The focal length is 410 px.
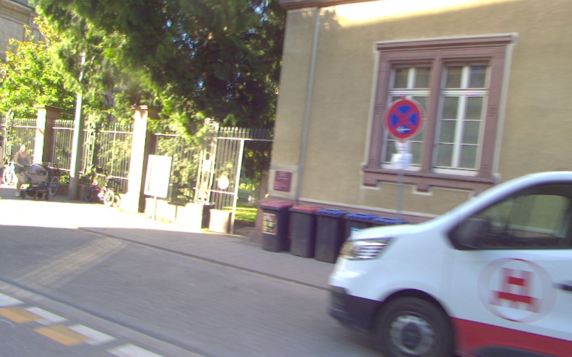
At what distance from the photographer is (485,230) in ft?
11.2

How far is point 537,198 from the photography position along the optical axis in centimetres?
327

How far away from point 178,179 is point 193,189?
5.50ft

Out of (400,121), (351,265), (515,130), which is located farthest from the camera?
(515,130)

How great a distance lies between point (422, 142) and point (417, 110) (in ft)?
8.74

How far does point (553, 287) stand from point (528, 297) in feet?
0.66

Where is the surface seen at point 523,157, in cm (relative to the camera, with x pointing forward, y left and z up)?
(744, -441, 38)

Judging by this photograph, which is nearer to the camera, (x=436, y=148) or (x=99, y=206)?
(x=436, y=148)

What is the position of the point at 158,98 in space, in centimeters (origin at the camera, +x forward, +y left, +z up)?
(1438, 430, 259)

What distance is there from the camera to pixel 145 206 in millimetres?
13075

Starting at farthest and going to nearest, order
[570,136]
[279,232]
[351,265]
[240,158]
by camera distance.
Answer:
1. [240,158]
2. [279,232]
3. [570,136]
4. [351,265]

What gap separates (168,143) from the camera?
1306 centimetres

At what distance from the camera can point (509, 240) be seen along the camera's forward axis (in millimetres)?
3356

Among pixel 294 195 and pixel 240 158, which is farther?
pixel 240 158

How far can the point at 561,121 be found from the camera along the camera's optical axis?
7.22 m

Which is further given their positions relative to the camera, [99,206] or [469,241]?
[99,206]

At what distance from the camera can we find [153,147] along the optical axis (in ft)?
43.8

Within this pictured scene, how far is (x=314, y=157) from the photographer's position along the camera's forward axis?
381 inches

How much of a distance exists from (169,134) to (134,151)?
121 cm

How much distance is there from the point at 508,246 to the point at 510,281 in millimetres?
284

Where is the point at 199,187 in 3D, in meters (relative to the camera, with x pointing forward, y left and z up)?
(12.89, 2.67, -0.26)

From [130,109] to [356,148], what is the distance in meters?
7.80

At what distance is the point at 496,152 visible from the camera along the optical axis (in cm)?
770
